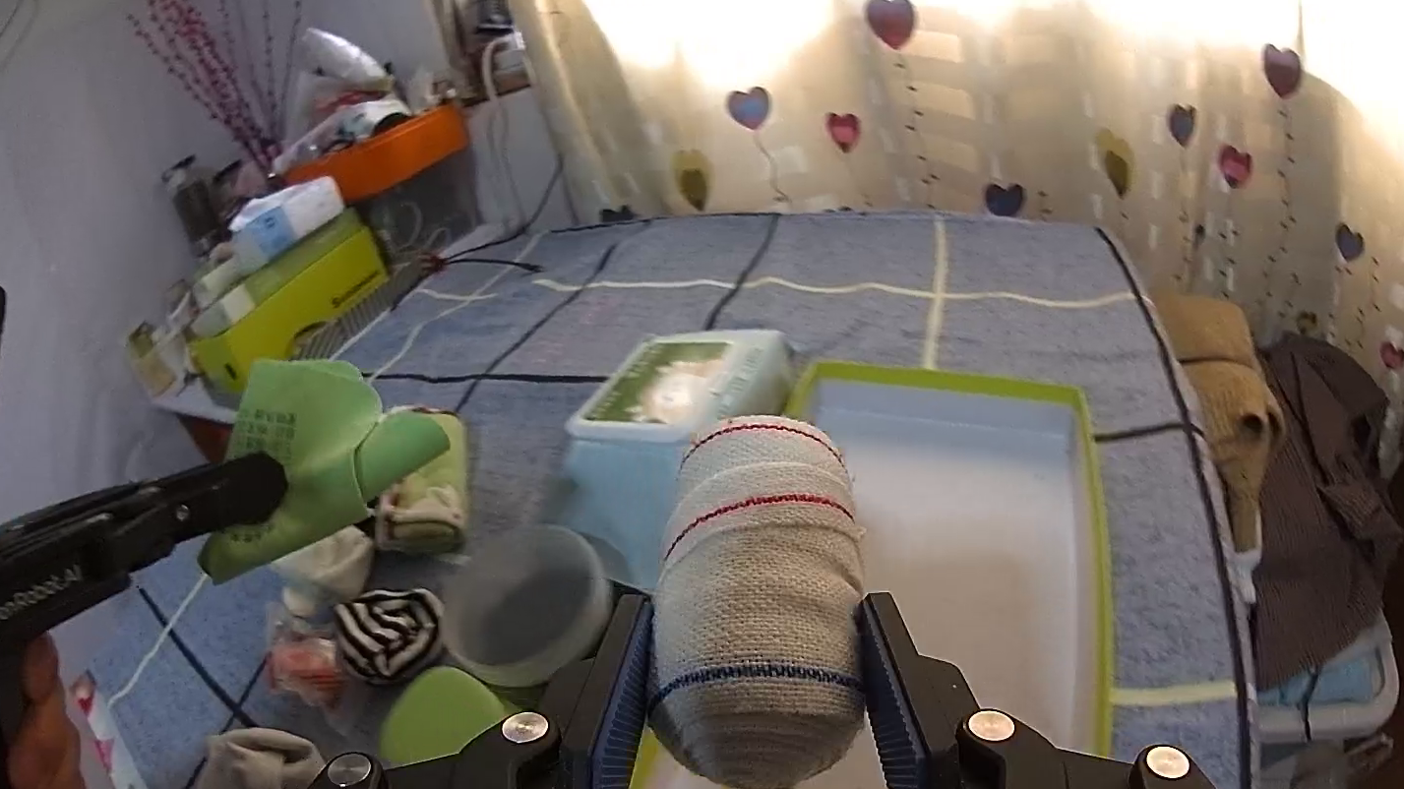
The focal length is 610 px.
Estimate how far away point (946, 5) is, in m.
0.465
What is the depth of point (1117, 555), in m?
0.244
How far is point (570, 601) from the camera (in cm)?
21.1
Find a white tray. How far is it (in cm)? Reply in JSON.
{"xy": [1000, 533], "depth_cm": 27.1}
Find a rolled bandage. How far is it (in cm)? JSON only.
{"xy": [763, 573], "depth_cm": 10.8}
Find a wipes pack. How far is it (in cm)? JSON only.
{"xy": [675, 415], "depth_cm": 25.9}
